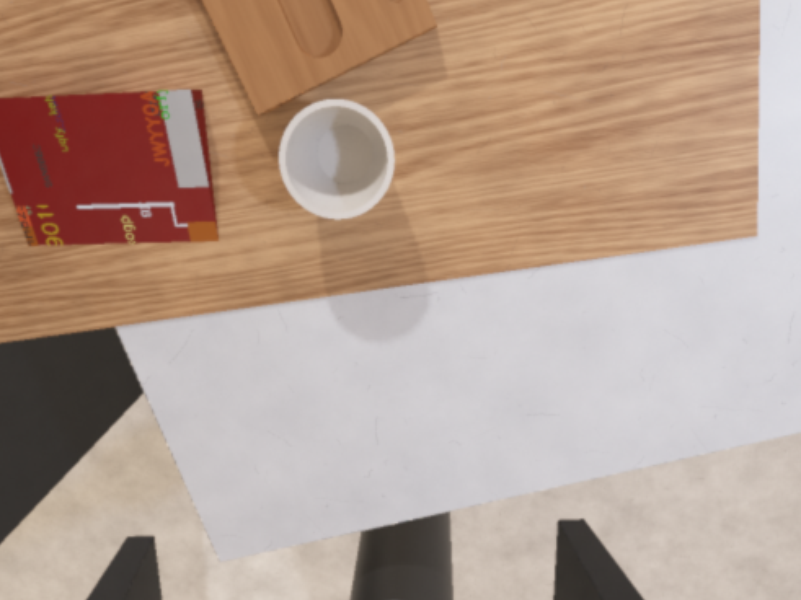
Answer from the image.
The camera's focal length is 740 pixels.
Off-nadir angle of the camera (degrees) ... 16
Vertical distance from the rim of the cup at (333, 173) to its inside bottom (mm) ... 46
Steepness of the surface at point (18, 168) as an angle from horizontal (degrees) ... 14
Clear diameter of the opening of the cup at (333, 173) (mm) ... 60
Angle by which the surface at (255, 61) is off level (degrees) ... 0
